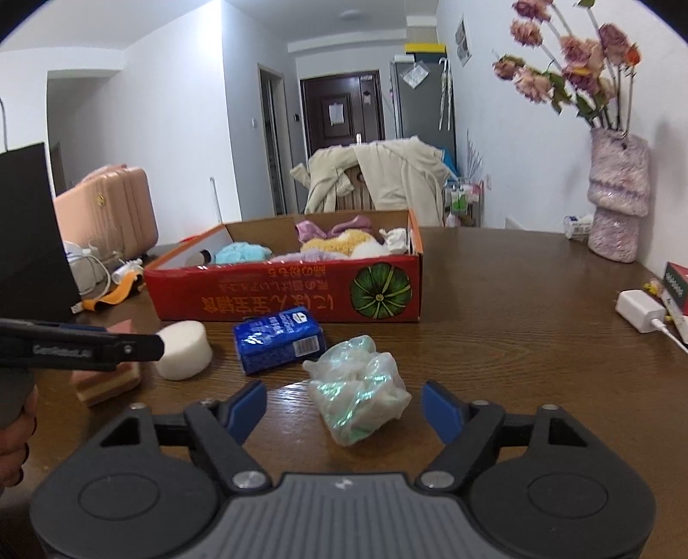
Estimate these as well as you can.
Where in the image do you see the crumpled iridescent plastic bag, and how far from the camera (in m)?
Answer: (359, 387), 0.161m
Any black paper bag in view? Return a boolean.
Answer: False
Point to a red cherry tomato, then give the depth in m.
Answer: Not in frame
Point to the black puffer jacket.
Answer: Not in view
